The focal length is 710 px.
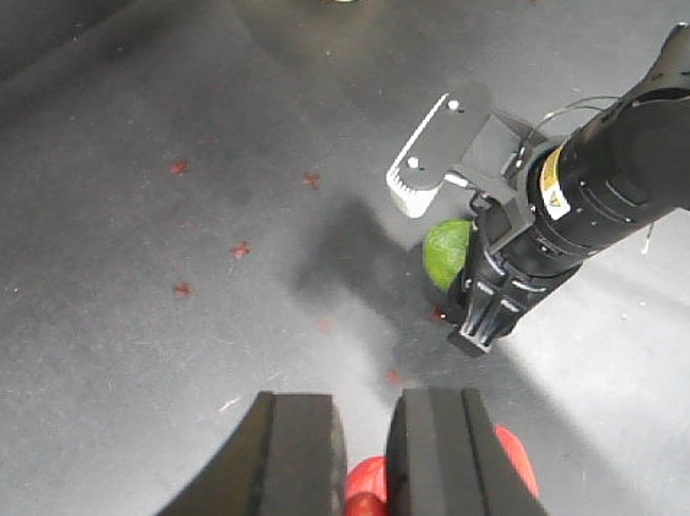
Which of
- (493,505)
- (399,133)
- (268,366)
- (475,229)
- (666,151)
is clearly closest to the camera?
(493,505)

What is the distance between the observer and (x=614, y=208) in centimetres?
31.9

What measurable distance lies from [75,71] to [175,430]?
0.904 feet

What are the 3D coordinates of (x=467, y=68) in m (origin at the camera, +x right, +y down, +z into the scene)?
(0.098, -0.151, 0.562)

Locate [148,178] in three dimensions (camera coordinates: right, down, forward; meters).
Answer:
(-0.140, -0.057, 0.513)

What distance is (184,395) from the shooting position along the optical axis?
1.531 ft

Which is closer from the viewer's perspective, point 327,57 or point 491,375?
point 491,375

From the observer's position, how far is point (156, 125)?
0.527 metres

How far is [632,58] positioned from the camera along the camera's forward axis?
22.68 inches

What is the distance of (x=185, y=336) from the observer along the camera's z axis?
0.479 meters

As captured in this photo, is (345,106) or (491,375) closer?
(491,375)

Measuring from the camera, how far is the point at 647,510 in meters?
0.465

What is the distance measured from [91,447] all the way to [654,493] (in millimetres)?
364

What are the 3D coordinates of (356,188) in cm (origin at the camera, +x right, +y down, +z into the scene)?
(0.8, -5.1, 52.3)

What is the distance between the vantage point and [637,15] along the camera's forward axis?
1.936 ft

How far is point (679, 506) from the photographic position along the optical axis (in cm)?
46.6

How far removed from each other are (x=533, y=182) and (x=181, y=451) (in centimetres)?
27.3

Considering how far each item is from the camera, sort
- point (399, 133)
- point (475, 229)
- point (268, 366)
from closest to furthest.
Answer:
1. point (475, 229)
2. point (268, 366)
3. point (399, 133)

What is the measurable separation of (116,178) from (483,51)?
0.300 meters

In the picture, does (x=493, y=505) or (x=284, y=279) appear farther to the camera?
(x=284, y=279)

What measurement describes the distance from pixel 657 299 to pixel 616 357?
56 millimetres

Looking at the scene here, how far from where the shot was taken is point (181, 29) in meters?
0.555
